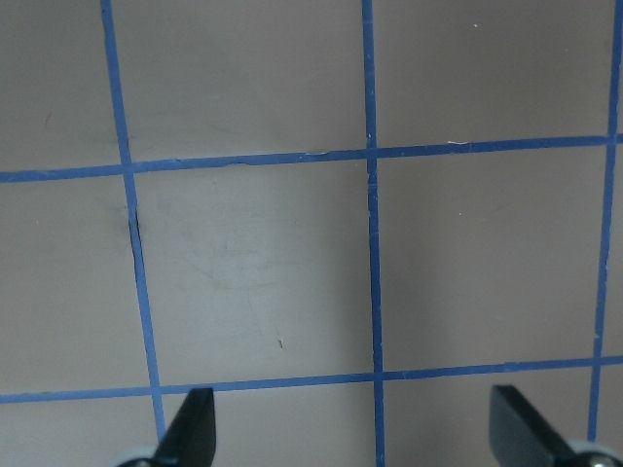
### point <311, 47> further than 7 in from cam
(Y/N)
Y

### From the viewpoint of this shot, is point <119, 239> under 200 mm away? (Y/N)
N

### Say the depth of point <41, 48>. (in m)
It's roughly 0.419 m from the lens.

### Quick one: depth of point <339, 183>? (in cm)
It's 44.8 cm away.

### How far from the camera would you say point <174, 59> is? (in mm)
Close to 424 mm.

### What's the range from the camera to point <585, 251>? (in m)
0.467 m.

